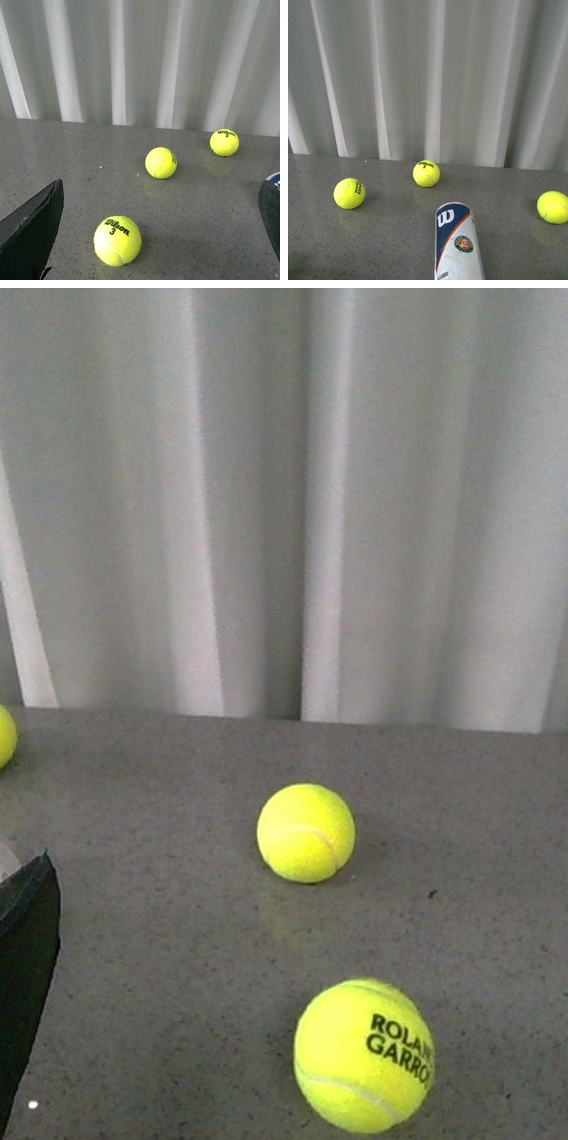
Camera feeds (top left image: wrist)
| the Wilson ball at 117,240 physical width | 69 millimeters |
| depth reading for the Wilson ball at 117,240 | 318 millimeters |
